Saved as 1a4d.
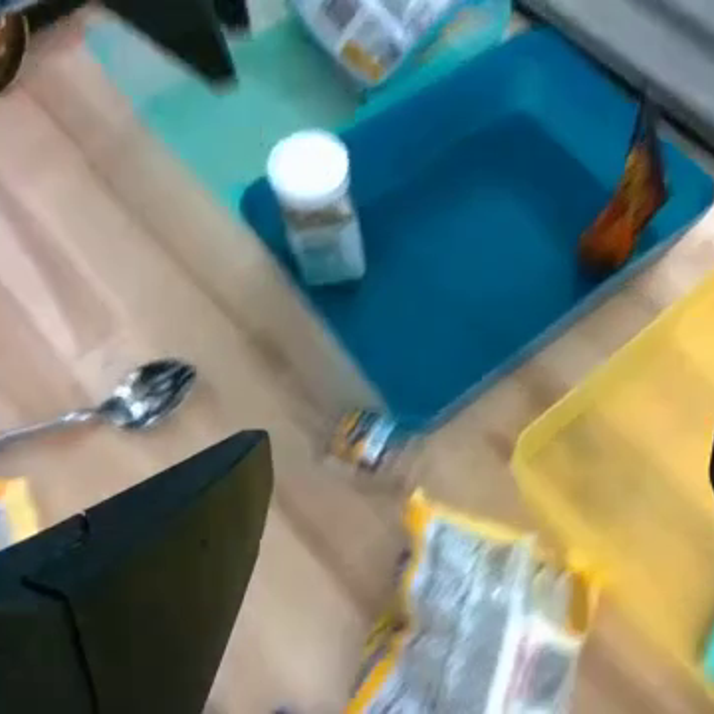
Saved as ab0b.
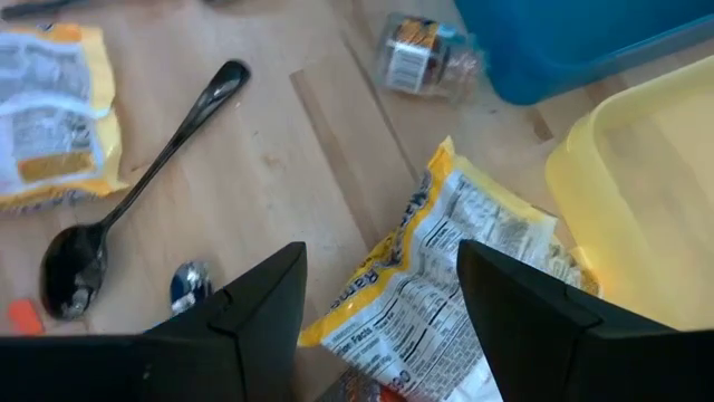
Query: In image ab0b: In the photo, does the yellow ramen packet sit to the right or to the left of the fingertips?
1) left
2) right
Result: 1) left
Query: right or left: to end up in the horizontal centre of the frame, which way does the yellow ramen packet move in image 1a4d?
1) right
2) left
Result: 2) left
